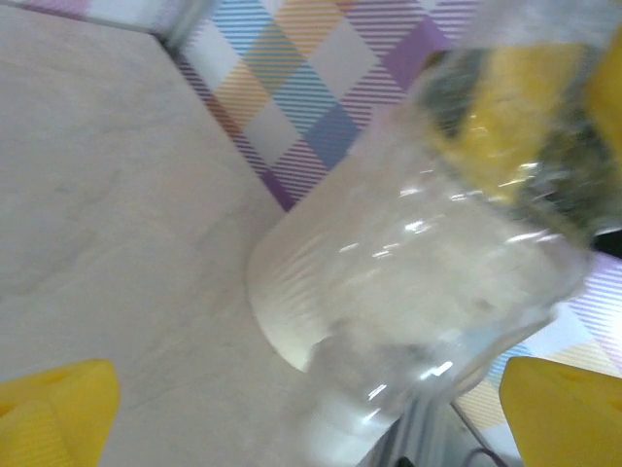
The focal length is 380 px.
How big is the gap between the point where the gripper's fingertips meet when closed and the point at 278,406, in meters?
0.35

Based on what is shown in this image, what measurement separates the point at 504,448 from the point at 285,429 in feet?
1.63

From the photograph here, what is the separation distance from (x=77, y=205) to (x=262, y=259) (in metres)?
0.21

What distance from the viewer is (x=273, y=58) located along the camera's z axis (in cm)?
64.3

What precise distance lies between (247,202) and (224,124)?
228 millimetres

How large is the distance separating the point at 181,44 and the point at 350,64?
324 millimetres

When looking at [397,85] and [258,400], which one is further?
[397,85]

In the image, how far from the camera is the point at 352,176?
0.37 m

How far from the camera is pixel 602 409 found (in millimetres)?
65

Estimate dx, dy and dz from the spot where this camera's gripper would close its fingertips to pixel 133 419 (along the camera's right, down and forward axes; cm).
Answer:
(-14.0, 11.4, 21.3)

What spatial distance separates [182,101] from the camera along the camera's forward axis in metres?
0.60

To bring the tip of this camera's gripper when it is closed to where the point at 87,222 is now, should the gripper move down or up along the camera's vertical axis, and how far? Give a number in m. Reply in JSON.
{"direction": "up", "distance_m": 0.047}

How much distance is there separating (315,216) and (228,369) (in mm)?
183

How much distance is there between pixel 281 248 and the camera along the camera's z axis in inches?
17.40

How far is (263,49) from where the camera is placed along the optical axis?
644 millimetres

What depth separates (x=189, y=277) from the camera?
1.386ft

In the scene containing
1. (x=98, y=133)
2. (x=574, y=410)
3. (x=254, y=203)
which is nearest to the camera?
(x=574, y=410)

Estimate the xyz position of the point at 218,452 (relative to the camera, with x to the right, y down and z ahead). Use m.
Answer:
(-0.078, 0.195, 0.338)

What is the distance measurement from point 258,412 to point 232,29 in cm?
60.4

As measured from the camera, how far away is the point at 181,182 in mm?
498

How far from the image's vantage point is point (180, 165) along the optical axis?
0.52 meters

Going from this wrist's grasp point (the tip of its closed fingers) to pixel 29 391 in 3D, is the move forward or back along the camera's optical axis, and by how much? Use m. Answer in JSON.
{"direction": "back", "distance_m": 0.020}

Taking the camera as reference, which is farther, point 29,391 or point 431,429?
point 431,429

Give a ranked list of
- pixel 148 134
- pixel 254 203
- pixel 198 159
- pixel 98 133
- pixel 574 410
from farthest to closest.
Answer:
pixel 254 203 → pixel 198 159 → pixel 148 134 → pixel 98 133 → pixel 574 410

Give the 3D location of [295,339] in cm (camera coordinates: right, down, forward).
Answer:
(-1.1, 11.8, 43.1)

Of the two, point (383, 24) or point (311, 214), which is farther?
point (383, 24)

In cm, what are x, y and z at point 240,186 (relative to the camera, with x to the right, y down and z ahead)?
(-10.0, -7.4, 58.7)
